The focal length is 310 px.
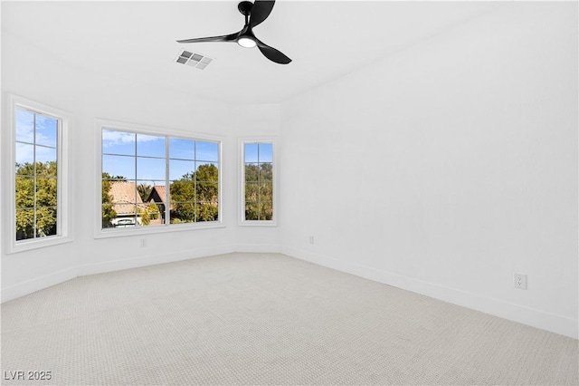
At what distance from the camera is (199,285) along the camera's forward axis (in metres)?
3.67

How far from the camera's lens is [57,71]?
147 inches

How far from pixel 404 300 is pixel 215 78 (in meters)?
3.74

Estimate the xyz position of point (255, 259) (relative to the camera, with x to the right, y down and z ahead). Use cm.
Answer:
(-56, 109, 501)

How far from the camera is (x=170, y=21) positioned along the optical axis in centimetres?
294

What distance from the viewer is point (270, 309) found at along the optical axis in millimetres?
2945

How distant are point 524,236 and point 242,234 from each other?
4.16 m

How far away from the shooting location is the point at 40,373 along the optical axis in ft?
6.24

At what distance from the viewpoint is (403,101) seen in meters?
3.57

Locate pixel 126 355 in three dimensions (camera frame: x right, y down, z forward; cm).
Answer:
(-112, 111, 210)

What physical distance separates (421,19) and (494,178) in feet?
5.41

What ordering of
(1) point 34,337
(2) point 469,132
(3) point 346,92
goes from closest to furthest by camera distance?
(1) point 34,337 → (2) point 469,132 → (3) point 346,92

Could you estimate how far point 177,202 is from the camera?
16.6ft

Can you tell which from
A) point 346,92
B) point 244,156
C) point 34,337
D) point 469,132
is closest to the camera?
point 34,337

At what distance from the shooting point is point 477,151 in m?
2.93

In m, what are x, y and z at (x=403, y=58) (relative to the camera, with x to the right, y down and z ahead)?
(1.33, -1.56, 3.56)

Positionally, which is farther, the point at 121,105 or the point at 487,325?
the point at 121,105

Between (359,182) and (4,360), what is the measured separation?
12.2ft

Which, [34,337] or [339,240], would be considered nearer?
[34,337]

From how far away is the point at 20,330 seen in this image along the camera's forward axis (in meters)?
2.48

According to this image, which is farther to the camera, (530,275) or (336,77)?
(336,77)

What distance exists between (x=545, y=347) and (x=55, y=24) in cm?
502

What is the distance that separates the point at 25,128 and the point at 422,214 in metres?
4.59
